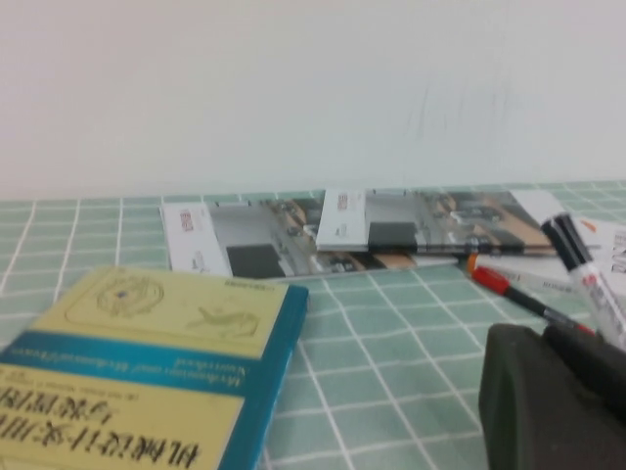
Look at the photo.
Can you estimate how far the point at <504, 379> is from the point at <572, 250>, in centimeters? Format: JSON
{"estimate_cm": 25.6}
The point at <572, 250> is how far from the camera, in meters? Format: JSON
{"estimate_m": 0.329}
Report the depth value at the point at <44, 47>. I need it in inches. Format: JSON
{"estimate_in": 26.7}
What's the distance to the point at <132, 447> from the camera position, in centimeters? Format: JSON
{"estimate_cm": 33.4}
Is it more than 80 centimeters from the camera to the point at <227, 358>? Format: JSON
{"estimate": false}
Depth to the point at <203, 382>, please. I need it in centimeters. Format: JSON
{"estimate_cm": 39.0}
